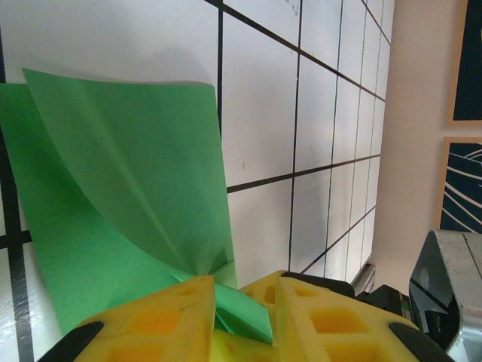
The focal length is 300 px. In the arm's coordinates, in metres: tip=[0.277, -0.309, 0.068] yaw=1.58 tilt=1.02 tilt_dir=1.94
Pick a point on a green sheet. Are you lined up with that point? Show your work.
Green sheet: at (96, 269)
Going straight down, the gripper lands at: (128, 252)
Offset right in the picture: about -0.015 m
Offset up in the picture: about -0.002 m
Picture right, in the arm's axes = (cos(yaw), sin(yaw)) = (cos(1.58), sin(1.58)) = (-0.009, 1.000)
Picture up, in the arm's axes = (-sin(yaw), cos(yaw)) = (-1.000, -0.009)
Move = offset right * picture right + offset up * picture up = -0.015 * (-0.009, 1.000) + (-0.002) * (-1.000, -0.009) = (0.002, -0.015) m
Goal = tip + move = (0.277, -0.309) + (0.002, -0.015) = (0.279, -0.324) m
Length of the move = sqrt(0.002^2 + (-0.015)^2) = 0.015 m
Lined up (within 0.02 m)? 0.015 < 0.02, so yes
